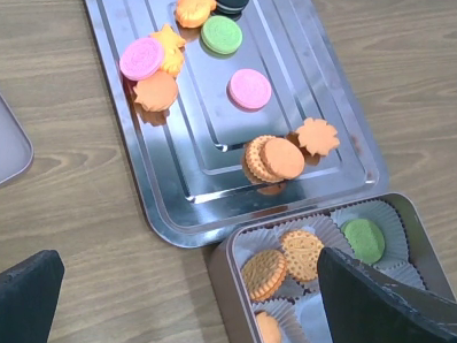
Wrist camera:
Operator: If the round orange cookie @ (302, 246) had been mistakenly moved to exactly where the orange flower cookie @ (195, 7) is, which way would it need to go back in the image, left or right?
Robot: right
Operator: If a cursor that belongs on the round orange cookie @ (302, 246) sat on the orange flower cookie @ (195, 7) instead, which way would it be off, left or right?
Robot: left
